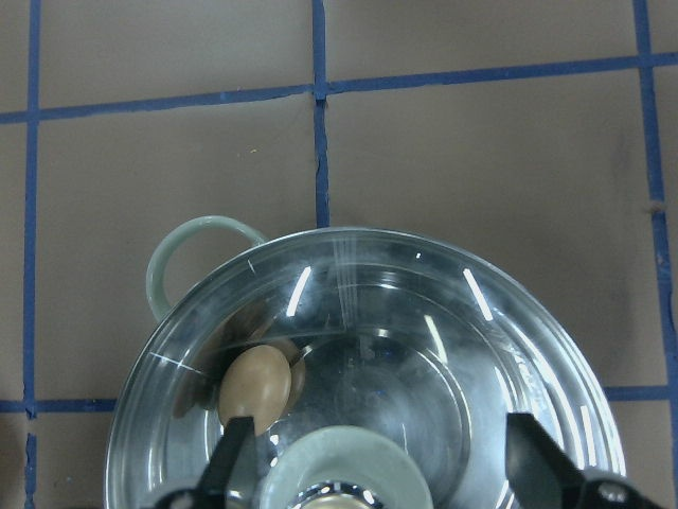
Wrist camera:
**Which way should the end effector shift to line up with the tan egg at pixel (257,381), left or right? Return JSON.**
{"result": "left"}

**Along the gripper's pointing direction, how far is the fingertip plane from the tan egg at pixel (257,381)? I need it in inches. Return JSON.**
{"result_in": 5.3}

